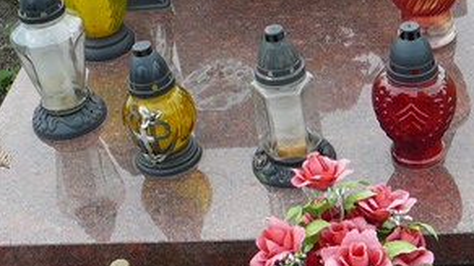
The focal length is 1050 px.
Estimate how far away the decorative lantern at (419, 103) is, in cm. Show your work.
Edges: (391, 42), (441, 159)
True size ≈ 19.4 cm
Apparent size = √((441 - 391)² + (159 - 42)²) = 127 px
Distance = focal length × true size / apparent size = 1050 × 19.4 / 127 = 160.4 cm
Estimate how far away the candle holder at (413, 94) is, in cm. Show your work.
Edges: (392, 41), (442, 157)
True size ≈ 19.3 cm
Apparent size = √((442 - 392)² + (157 - 41)²) = 126 px
Distance = focal length × true size / apparent size = 1050 × 19.3 / 126 = 160.8 cm
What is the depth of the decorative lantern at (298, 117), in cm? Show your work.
Edges: (277, 24), (277, 188)
True size ≈ 25.7 cm
Apparent size = 188 - 24 = 164 px
Distance = focal length × true size / apparent size = 1050 × 25.7 / 164 = 164.5 cm
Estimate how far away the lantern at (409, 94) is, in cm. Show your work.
Edges: (391, 42), (441, 159)
True size ≈ 19.4 cm
Apparent size = √((441 - 391)² + (159 - 42)²) = 127 px
Distance = focal length × true size / apparent size = 1050 × 19.4 / 127 = 160.4 cm
